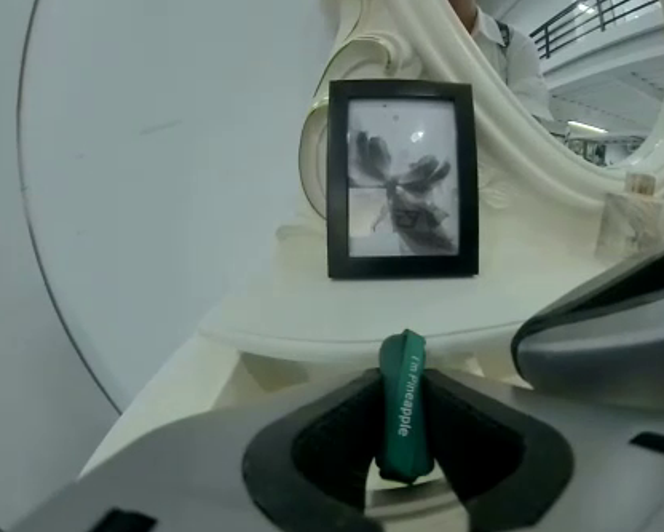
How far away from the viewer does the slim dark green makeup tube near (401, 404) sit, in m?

0.093 metres

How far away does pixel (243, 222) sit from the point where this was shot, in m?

0.277 metres

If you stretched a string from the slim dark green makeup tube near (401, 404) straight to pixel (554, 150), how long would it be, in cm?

25.0 centimetres

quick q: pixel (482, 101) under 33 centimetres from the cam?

yes

